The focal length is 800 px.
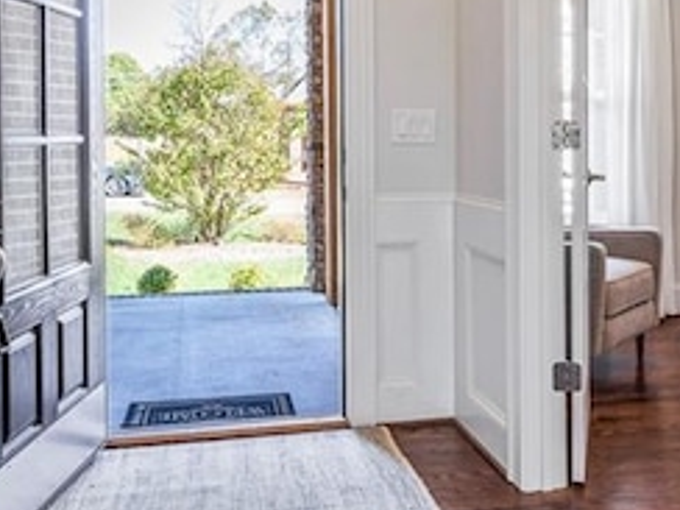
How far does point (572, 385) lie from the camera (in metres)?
2.52

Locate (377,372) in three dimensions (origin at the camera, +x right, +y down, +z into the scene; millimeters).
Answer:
(148, 420, 3116)

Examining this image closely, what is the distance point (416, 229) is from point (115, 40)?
414cm

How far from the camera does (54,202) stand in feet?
8.18

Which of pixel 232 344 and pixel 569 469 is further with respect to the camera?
pixel 232 344

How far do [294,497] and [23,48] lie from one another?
1.54m

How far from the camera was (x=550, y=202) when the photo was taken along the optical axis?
241 centimetres

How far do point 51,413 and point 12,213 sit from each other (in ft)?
2.12

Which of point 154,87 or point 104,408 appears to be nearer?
point 104,408

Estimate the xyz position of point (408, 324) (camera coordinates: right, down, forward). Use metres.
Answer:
(0.27, 0.25, 3.11)

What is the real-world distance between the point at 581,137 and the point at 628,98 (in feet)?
7.82

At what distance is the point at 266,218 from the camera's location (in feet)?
21.7

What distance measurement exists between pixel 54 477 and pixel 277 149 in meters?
4.28

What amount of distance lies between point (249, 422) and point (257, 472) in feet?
1.65

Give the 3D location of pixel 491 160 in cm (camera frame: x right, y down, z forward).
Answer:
(52, -33, 265)

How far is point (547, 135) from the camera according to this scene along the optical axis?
2.39 metres

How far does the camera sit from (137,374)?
13.1ft

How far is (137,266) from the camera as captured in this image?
6.42 m

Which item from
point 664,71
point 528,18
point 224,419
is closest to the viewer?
point 528,18

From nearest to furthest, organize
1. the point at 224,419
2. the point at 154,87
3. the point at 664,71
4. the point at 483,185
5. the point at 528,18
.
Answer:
the point at 528,18 < the point at 483,185 < the point at 224,419 < the point at 664,71 < the point at 154,87

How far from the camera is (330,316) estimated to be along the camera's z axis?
5139mm

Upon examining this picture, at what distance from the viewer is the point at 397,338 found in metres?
3.12

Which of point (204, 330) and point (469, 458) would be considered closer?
point (469, 458)
